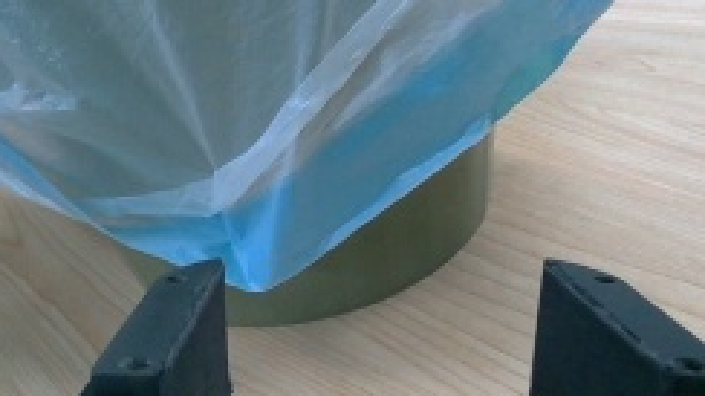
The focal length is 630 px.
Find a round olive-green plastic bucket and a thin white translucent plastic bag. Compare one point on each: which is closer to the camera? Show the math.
Round olive-green plastic bucket: pixel (408, 241), depth: about 21.7 cm
Thin white translucent plastic bag: pixel (212, 85), depth: about 17.1 cm
Comparison: 17.1 < 21.7
Closer: thin white translucent plastic bag
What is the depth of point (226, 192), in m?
0.183
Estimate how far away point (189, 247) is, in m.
0.197
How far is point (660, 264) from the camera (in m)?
0.211
